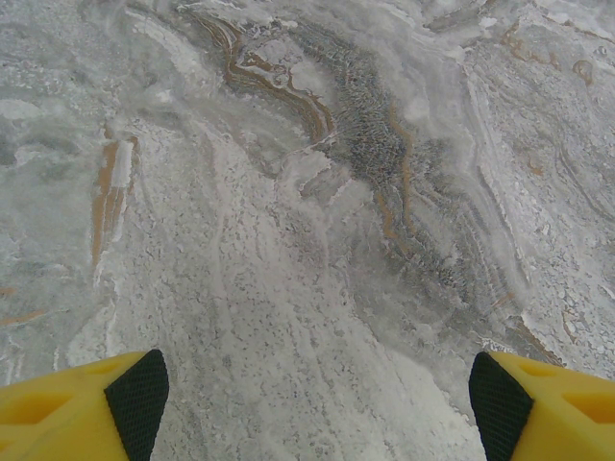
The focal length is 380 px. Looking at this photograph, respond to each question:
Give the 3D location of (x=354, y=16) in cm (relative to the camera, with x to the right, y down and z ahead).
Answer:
(2.1, -10.7, 18.7)

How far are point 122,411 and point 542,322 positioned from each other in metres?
0.17

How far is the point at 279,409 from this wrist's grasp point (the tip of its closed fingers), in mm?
54

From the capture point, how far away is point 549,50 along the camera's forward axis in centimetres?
20.7

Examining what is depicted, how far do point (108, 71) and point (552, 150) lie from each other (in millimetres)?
212

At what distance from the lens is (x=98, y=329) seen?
5.18 inches

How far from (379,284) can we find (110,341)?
10.3 centimetres

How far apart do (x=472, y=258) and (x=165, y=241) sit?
129mm

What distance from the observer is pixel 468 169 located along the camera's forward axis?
177mm

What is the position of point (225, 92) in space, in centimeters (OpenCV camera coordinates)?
(-3.8, -6.0, 16.4)

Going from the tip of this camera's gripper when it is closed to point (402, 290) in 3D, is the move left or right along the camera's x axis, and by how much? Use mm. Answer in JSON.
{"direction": "right", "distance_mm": 36}

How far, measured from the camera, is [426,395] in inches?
5.81

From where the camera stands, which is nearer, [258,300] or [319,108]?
[258,300]

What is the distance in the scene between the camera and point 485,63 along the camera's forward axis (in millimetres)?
196

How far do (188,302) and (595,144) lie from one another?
0.21 m

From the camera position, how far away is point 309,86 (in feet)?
0.57

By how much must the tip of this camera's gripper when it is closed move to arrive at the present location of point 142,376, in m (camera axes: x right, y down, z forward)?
(-0.038, -0.003, -0.011)

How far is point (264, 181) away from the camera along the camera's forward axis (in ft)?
0.52

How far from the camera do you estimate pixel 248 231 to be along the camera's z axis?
150 mm

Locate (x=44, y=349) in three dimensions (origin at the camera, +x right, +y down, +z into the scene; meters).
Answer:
(-0.091, 0.040, 0.127)

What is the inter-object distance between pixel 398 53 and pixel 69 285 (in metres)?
0.18

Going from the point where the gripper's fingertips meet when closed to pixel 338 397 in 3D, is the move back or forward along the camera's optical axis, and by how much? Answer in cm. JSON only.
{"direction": "forward", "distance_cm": 4.8}

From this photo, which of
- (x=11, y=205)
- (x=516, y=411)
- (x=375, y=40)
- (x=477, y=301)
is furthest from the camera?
(x=375, y=40)

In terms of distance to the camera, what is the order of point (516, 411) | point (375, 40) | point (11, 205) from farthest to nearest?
point (375, 40), point (11, 205), point (516, 411)

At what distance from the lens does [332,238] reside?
15.6 cm

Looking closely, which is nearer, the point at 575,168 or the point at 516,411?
the point at 516,411
